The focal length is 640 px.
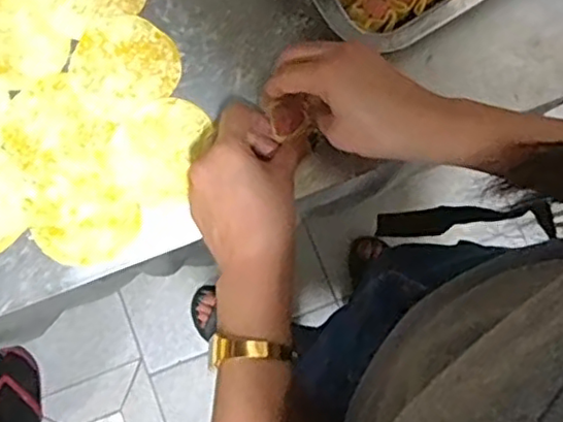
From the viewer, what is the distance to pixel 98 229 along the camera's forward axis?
1.565 ft

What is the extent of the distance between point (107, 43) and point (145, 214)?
0.137 meters

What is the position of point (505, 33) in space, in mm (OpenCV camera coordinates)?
(177, -142, 521)

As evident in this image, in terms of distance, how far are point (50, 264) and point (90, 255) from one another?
1.21 inches

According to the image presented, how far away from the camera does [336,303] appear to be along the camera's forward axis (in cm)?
129.0

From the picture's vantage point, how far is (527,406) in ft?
0.633

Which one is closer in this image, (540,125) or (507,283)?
(507,283)

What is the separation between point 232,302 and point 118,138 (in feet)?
0.557

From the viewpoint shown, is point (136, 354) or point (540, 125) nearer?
point (540, 125)

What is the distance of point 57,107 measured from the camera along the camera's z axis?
47.9 centimetres

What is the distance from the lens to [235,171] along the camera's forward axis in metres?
0.416

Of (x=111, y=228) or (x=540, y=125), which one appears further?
(x=111, y=228)

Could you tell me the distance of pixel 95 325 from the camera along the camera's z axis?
123.3 centimetres

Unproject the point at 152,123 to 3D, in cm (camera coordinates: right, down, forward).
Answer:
(-10.0, -6.7, 48.4)

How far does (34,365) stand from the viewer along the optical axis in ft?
3.974

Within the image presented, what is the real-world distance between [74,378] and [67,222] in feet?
2.792

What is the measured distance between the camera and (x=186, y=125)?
0.485 metres

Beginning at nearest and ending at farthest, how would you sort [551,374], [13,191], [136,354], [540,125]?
[551,374] < [540,125] < [13,191] < [136,354]

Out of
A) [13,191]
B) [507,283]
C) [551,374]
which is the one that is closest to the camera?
[551,374]

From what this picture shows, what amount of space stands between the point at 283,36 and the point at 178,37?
0.271ft

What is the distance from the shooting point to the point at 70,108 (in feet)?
1.571

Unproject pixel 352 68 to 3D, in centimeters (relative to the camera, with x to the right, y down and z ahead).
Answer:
(4.5, -9.2, 41.2)

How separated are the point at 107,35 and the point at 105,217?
0.142 m
